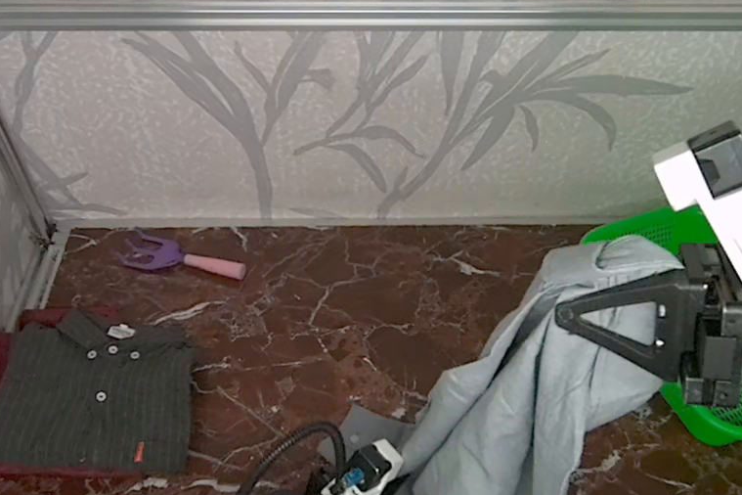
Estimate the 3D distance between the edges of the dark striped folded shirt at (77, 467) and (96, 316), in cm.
22.8
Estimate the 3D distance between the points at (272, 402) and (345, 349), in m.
0.139
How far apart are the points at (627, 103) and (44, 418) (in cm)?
95.9
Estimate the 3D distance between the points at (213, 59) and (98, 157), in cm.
28.0
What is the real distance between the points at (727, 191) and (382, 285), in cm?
79.8
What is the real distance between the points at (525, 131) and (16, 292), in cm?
88.7
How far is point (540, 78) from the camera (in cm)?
108.4
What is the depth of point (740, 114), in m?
1.121
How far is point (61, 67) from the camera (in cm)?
105.1
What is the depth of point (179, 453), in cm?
93.1
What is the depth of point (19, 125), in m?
1.122
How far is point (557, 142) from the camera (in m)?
1.172
